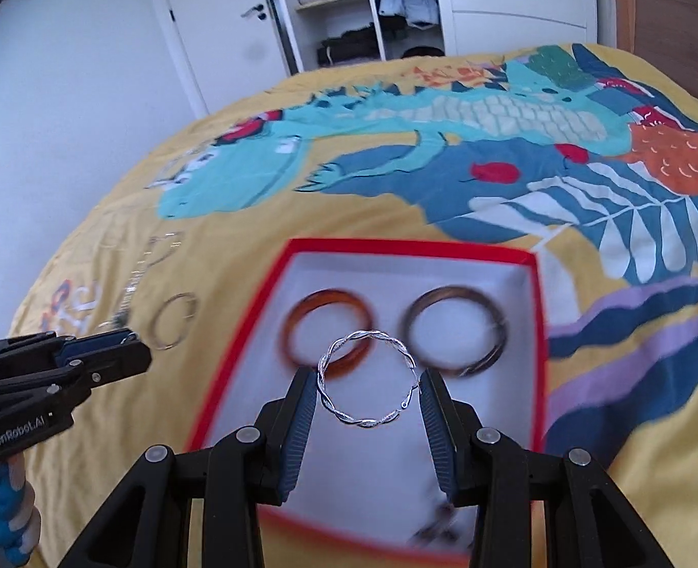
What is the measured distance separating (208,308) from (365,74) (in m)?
0.853

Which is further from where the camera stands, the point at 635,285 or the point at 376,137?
the point at 376,137

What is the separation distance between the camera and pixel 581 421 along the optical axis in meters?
0.143

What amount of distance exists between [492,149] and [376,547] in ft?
1.445

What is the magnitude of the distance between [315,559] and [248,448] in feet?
0.447

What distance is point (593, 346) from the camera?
17.3 cm

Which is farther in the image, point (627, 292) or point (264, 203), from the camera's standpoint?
point (264, 203)

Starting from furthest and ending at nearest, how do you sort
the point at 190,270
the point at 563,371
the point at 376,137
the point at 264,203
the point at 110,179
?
the point at 110,179
the point at 376,137
the point at 264,203
the point at 190,270
the point at 563,371

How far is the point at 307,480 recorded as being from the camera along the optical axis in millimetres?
174

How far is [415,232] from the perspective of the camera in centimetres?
28.3

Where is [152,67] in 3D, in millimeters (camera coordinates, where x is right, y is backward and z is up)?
(-1402, -1482, 1519)

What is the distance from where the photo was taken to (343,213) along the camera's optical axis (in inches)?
13.12

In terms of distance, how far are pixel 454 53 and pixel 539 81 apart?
0.667 metres

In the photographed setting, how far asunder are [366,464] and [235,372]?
0.370ft

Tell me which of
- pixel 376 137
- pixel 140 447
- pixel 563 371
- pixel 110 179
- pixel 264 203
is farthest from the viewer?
pixel 110 179

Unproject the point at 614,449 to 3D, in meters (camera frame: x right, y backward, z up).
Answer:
(0.157, -0.117, -0.098)

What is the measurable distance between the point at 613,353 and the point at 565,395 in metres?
0.054

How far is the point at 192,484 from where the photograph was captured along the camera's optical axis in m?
0.063

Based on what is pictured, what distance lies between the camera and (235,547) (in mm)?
40

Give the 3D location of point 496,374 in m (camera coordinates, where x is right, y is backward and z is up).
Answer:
(0.097, -0.185, -0.059)

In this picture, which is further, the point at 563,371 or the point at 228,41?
the point at 228,41

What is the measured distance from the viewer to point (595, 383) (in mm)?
155

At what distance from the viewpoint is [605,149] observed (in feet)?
1.053
